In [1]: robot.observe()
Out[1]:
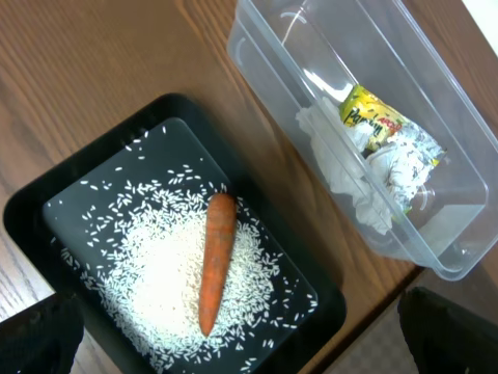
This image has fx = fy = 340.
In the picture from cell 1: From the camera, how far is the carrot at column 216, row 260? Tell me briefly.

About 30.9 centimeters.

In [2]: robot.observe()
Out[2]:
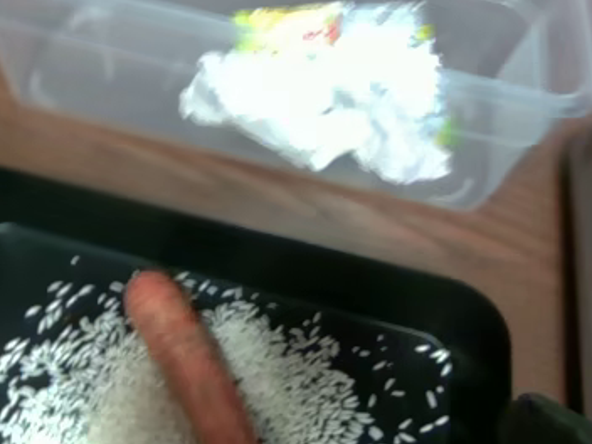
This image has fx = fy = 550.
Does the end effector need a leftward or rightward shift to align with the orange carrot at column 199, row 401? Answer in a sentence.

The answer is left.

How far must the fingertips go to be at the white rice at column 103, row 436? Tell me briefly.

15.9 centimeters.

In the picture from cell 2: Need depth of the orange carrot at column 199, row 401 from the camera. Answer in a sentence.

The depth is 22.5 centimeters.

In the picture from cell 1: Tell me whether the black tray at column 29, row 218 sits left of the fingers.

Yes.

